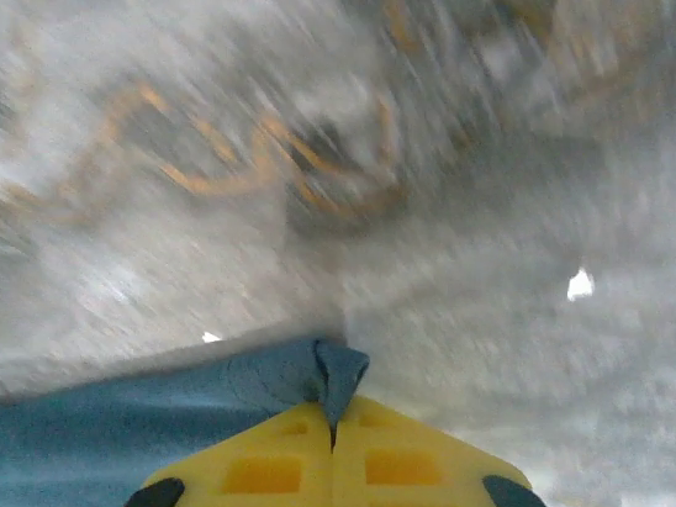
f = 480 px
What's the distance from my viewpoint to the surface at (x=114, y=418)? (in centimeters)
10.7 centimeters

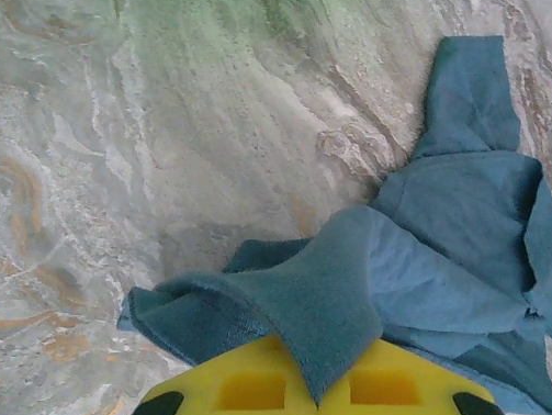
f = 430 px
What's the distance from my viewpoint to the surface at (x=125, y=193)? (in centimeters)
28.8 centimeters

